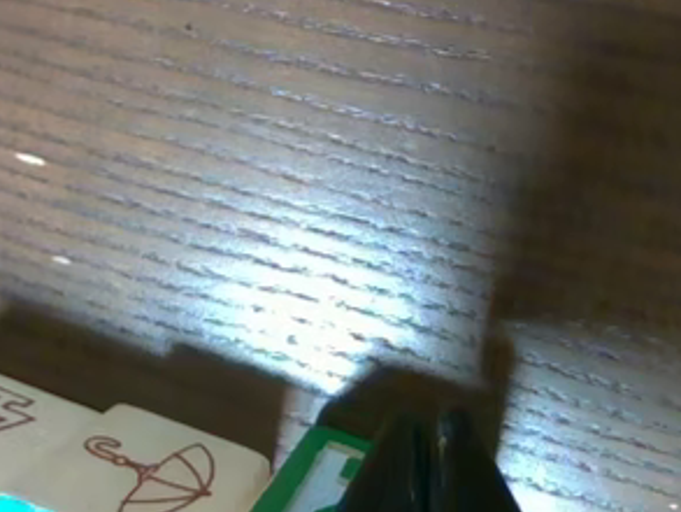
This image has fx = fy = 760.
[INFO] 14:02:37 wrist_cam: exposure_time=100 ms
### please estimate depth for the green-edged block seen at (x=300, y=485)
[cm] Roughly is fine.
11 centimeters.

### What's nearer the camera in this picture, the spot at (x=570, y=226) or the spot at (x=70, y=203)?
The spot at (x=570, y=226).

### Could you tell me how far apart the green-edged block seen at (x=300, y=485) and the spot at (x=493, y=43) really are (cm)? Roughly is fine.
7 centimeters.

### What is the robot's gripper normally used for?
It is used for grasping and moving objects.

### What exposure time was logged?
100 ms

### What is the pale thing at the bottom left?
A cream block with an umbrella drawing

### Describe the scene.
A brown wood-grain surface fills most of the view, with a bright glare in the middle and dark shadows around it. Along the bottom are cream pieces with brown line drawings, a green-edged piece and dark gripper tips.

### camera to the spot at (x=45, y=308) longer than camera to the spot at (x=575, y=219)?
Yes.

